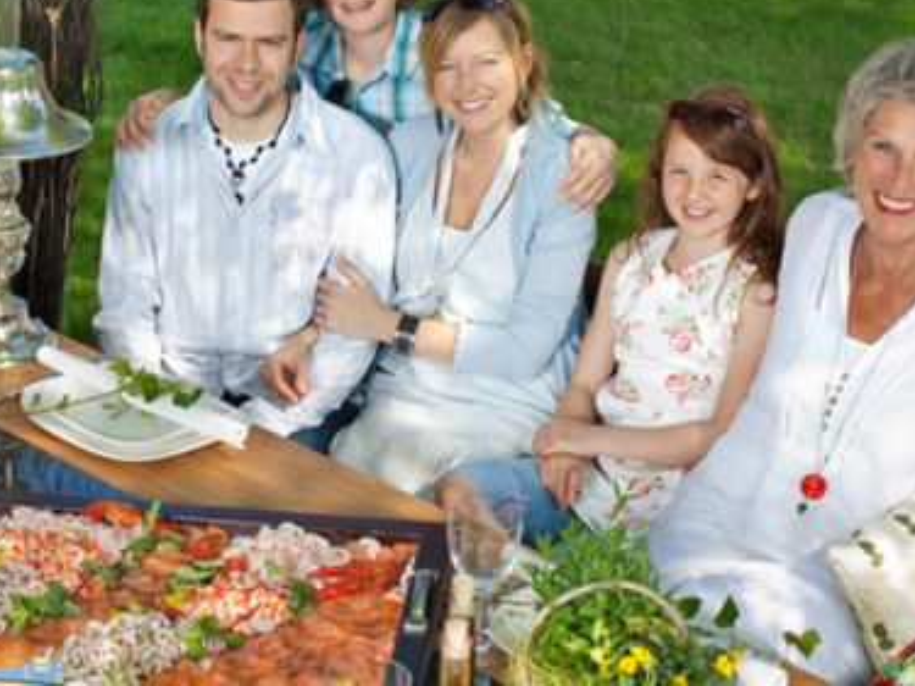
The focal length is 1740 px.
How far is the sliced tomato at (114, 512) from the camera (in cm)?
284.4
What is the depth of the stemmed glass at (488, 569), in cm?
254.1
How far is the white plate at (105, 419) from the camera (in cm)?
327.7
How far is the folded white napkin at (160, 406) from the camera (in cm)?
331.2
